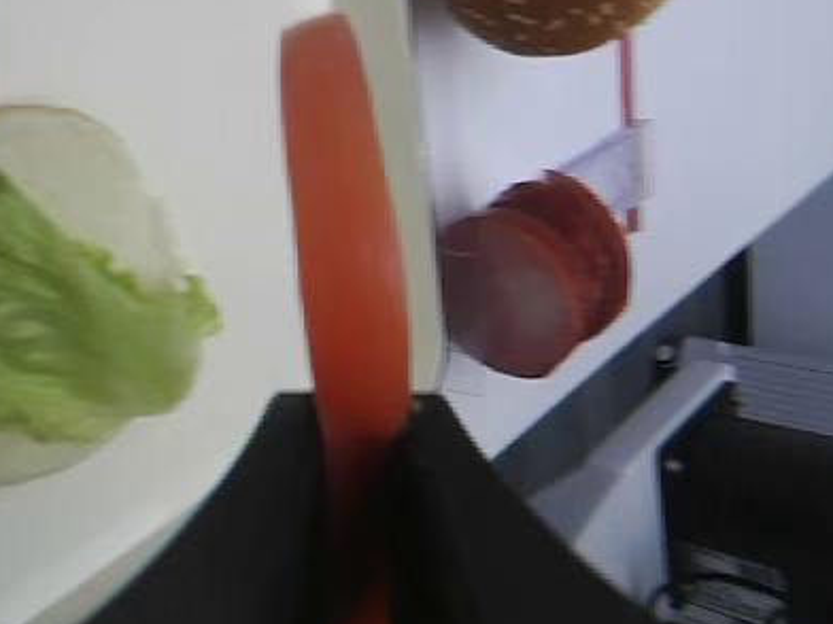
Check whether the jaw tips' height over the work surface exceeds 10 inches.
no

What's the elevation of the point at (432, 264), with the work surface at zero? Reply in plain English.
Measured up from the work surface, the point at (432, 264) is at 1.0 inches.

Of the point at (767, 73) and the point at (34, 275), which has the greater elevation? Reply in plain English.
The one that's higher is the point at (34, 275).

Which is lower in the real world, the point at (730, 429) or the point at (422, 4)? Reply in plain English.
The one that's lower is the point at (422, 4).

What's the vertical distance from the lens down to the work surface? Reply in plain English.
The lens's height over the work surface is 9.3 inches.

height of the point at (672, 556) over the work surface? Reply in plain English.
Relative to the work surface, the height of the point at (672, 556) is 1.2 inches.

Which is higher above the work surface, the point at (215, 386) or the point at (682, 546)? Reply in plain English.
Of the point at (215, 386) and the point at (682, 546), the point at (682, 546) is higher.

